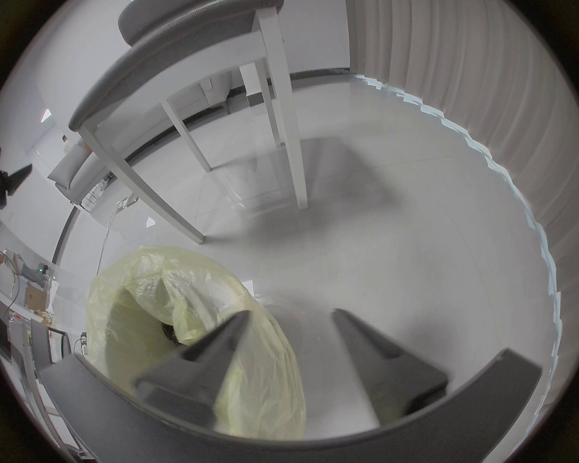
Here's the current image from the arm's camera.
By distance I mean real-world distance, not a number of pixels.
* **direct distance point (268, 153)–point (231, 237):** 390 mm
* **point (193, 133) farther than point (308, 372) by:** 744 mm
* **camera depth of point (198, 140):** 865 mm
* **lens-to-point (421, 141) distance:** 517 mm
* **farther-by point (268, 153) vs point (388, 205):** 211 mm
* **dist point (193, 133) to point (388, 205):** 1391 mm
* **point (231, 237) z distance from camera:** 432 mm
